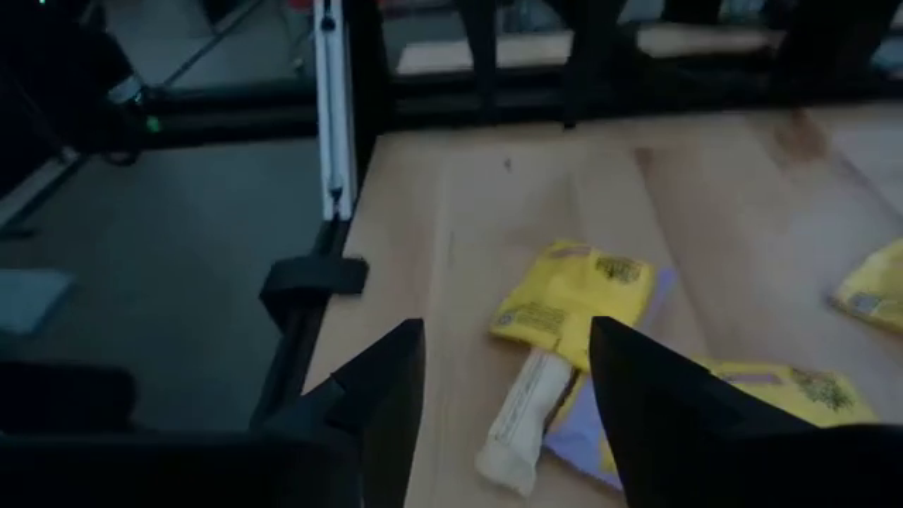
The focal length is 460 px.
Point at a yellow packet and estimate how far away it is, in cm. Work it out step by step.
Pixel: (582, 284)
Opposite edges: (524, 280), (635, 325)
Span in the image = sqrt((635 - 524)**2 + (325 - 280)**2) = 120 px
Actual span ~ 5.8 cm
Distance from the camera = focal length * actual span / span in the image = 460 * 5.8 / 120 = 22.2 cm
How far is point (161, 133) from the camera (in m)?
0.391
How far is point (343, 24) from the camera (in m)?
0.318
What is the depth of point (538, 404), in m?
0.199
